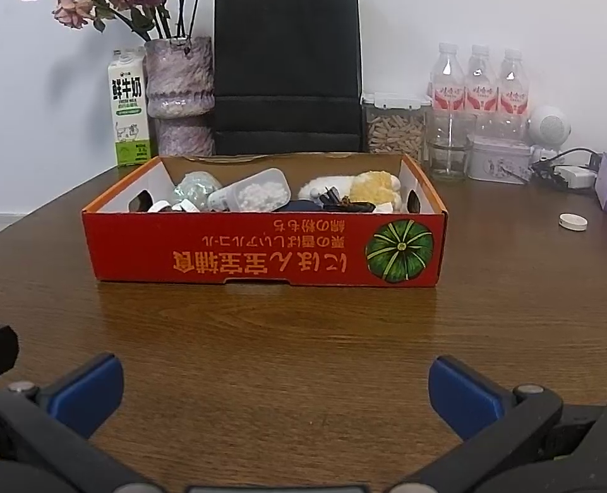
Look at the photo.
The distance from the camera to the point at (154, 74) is 0.794 metres.
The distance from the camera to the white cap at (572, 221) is 0.552 metres.
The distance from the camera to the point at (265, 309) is 0.392 metres.
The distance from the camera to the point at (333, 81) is 0.753 metres.
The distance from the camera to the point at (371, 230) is 0.396 metres.
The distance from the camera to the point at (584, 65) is 0.753 metres.
